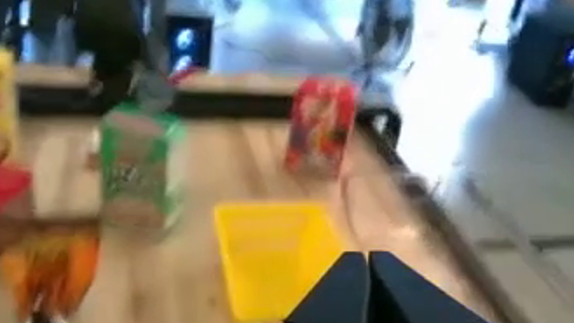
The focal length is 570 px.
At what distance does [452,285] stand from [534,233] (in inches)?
68.84

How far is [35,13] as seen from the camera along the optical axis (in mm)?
402

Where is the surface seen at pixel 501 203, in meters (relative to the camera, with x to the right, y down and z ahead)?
(0.889, 0.174, 2.304)

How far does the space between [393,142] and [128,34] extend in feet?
1.320

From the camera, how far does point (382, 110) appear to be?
879 mm

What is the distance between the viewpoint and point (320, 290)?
0.087 meters

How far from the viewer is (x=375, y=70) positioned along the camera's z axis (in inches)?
133.03

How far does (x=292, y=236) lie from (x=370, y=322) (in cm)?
50.2

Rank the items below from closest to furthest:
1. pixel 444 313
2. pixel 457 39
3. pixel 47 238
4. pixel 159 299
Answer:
pixel 444 313 → pixel 47 238 → pixel 159 299 → pixel 457 39

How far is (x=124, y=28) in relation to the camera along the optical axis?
0.706 m

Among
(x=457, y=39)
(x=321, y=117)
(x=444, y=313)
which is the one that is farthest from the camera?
(x=457, y=39)

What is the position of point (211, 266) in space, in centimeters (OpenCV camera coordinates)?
(-7.4, 10.4, 56.6)

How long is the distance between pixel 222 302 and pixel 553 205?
218.5cm

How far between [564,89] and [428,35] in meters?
1.206

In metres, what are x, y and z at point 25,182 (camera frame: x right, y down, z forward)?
(-0.230, 0.019, 0.516)

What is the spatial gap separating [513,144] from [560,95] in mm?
730

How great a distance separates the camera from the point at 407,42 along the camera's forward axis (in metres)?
3.346

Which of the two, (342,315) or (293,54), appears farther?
(293,54)

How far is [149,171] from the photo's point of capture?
55.0 cm

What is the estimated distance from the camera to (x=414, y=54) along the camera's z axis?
3.790m

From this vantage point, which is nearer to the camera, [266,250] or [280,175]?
[266,250]

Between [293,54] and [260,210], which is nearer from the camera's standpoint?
[260,210]

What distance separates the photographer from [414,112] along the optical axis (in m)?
2.984
